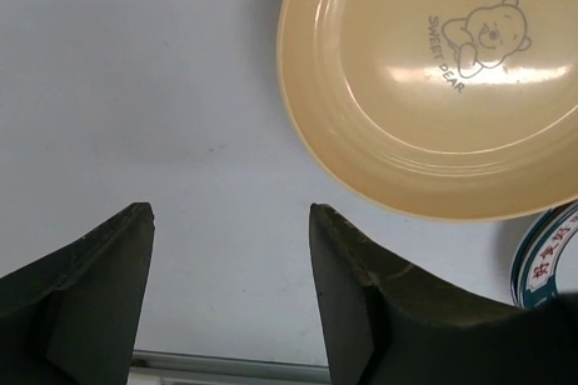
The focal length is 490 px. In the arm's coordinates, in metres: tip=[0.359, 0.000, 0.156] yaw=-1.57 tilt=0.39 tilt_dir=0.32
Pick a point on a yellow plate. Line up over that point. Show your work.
Yellow plate: pixel (468, 40)
Going straight down, the gripper lands at: (267, 62)
Offset right in the image ~ 0.099 m
Offset up in the image ~ 0.019 m
Image right, in the arm's axes = (cos(yaw), sin(yaw)) = (cos(-1.57), sin(-1.57)) = (0.001, -1.000)
Image up, in the arm's axes = (-sin(yaw), cos(yaw)) = (1.000, 0.001)
Move = offset right * image right + offset up * image up = 0.099 * (0.001, -1.000) + 0.019 * (1.000, 0.001) = (0.019, -0.099) m
Target = tip + move = (0.359, 0.000) + (0.019, -0.099) = (0.378, -0.099) m
Distance to move = sqrt(0.019**2 + (-0.099)**2) = 0.101 m
Lined up before the move (within 0.02 m)? 0.101 >= 0.02, so no
